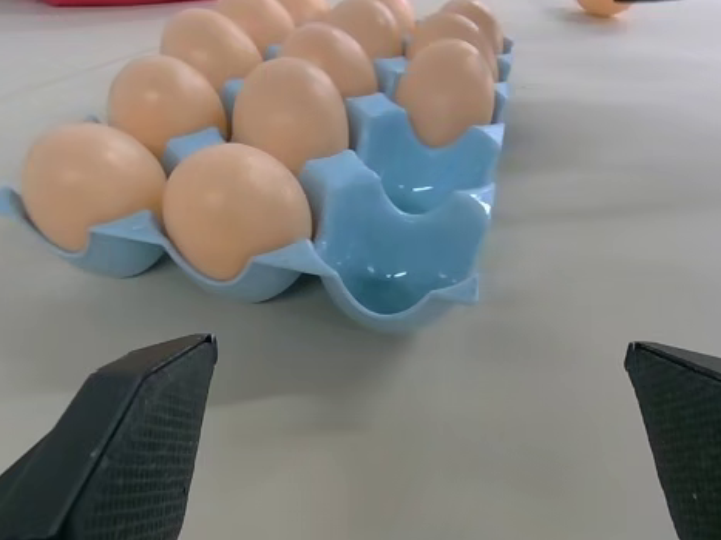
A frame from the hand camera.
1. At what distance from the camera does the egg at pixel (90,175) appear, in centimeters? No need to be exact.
16 cm
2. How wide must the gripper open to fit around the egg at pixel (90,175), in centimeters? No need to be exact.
4 cm
